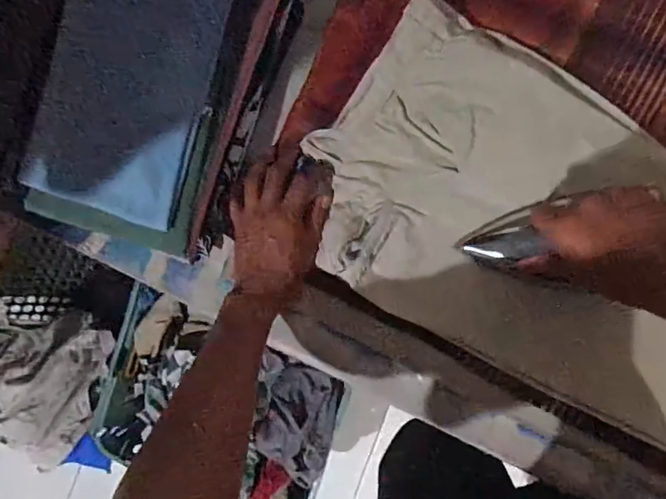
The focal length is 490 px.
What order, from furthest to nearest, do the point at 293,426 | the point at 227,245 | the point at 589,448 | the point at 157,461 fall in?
1. the point at 293,426
2. the point at 227,245
3. the point at 589,448
4. the point at 157,461

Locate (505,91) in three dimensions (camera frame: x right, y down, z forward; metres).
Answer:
(0.181, -0.164, 0.511)

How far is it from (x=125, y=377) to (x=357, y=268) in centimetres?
88.7

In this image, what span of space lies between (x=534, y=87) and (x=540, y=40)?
0.060 meters

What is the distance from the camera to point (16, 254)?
51.02 inches

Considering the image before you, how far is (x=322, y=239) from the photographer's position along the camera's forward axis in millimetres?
544

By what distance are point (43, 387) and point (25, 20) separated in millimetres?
831

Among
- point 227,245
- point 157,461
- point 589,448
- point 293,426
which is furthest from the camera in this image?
point 293,426

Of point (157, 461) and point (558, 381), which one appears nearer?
point (157, 461)

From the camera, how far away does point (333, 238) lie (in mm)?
542

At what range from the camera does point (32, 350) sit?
1302 mm

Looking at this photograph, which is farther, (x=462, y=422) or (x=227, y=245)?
(x=227, y=245)

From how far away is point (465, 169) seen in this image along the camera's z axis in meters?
0.518

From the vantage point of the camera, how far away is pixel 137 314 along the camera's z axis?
115.4 centimetres

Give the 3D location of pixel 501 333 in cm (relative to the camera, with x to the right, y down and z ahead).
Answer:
(17.8, 8.9, 50.7)

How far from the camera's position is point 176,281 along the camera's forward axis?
593 mm

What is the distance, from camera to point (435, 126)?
1.703ft

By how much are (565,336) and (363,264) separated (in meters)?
0.221

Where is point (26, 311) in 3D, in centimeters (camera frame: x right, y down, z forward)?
(-77.7, 16.2, 131.4)

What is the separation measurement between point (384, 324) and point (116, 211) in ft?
0.975

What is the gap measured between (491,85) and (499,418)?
352 mm

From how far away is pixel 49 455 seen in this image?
1.190 m
